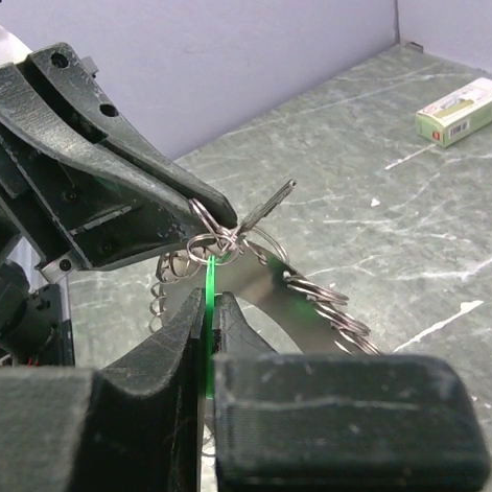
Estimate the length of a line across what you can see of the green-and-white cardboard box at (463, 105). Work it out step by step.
Physical size ≈ 6.3 cm
Endpoints: (455, 90), (477, 130)
Size in the image = √((477 - 455)² + (130 - 90)²) = 46 px
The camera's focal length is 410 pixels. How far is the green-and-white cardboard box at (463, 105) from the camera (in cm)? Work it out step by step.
Distance from the camera = focal length × physical size / size in the image = 410 × 6.3 / 46 = 56.2 cm
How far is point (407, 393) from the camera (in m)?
0.03
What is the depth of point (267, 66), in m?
0.73
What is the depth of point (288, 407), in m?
0.03
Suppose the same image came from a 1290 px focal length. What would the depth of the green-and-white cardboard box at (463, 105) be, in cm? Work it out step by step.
Distance from the camera = focal length × physical size / size in the image = 1290 × 6.3 / 46 = 176.7 cm
